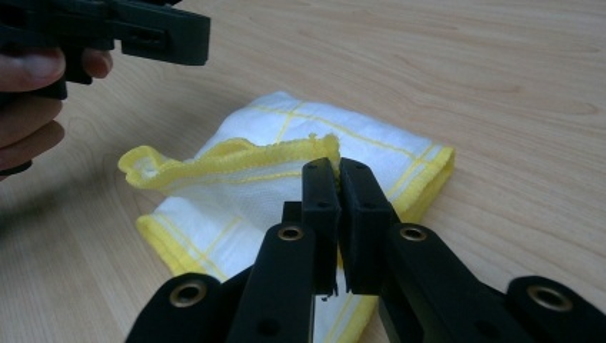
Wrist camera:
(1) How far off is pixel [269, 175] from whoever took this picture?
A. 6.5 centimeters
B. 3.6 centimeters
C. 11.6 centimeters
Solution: C.
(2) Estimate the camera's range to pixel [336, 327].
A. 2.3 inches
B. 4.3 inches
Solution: B.
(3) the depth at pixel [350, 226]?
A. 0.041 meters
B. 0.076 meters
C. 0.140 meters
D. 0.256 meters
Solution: B.
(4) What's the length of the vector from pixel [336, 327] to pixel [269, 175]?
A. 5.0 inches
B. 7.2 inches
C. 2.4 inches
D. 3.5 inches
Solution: C.
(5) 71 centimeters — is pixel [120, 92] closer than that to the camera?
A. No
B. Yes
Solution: B.
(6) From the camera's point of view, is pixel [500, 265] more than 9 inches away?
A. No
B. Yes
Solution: A.
